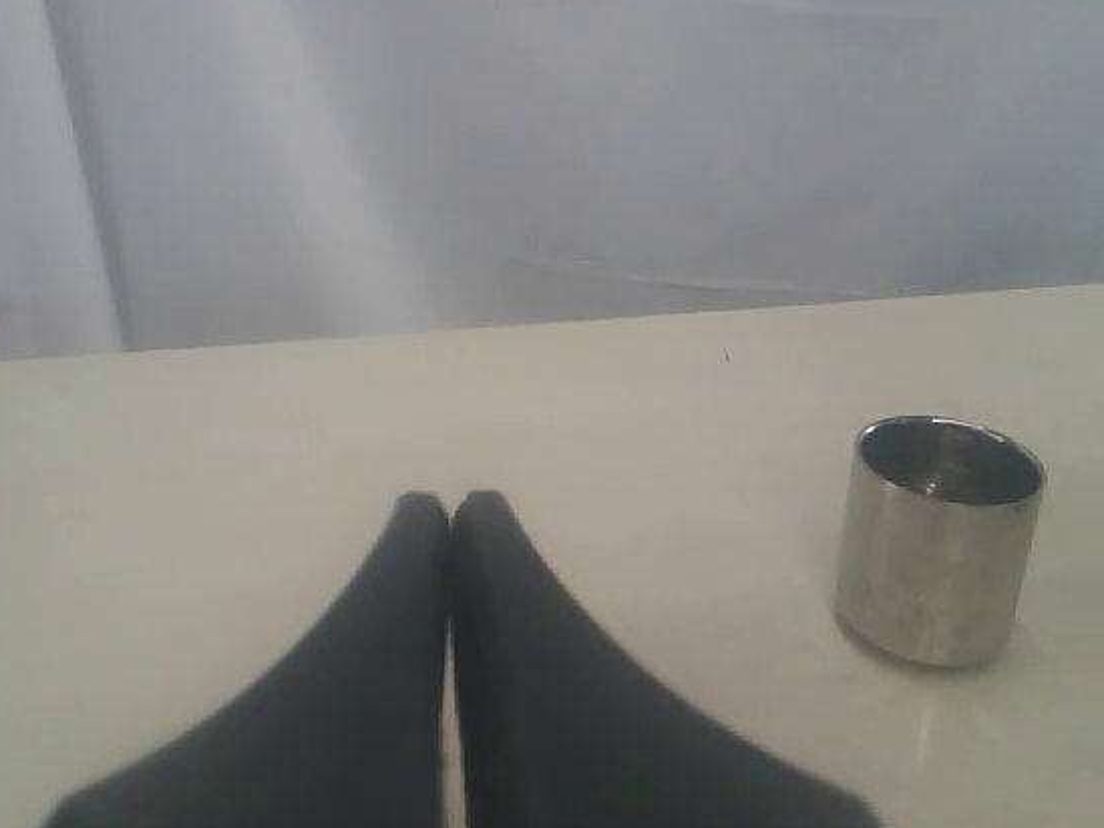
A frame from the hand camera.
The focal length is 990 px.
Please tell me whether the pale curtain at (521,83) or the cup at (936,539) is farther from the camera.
The pale curtain
